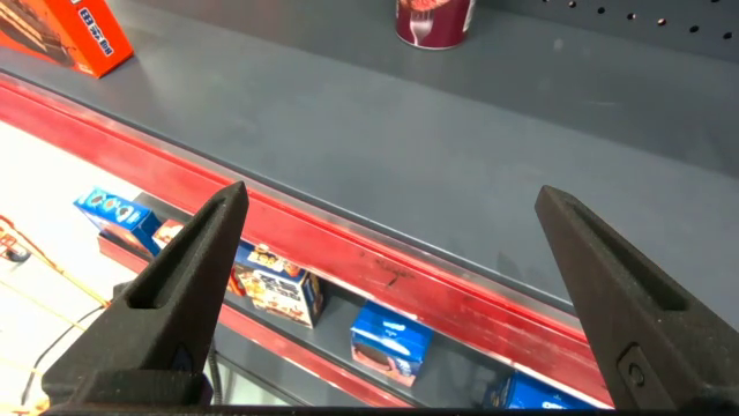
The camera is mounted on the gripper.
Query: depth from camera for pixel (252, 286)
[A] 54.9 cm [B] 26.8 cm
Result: [A]
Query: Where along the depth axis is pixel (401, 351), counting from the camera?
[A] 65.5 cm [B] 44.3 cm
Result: [B]
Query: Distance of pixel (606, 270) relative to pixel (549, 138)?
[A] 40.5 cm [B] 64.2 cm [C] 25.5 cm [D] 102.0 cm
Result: [C]
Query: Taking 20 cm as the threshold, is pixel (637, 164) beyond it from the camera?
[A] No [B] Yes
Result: [B]
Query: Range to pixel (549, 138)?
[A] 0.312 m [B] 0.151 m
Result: [A]
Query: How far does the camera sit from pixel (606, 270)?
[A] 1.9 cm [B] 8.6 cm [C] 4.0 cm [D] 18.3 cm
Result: [B]
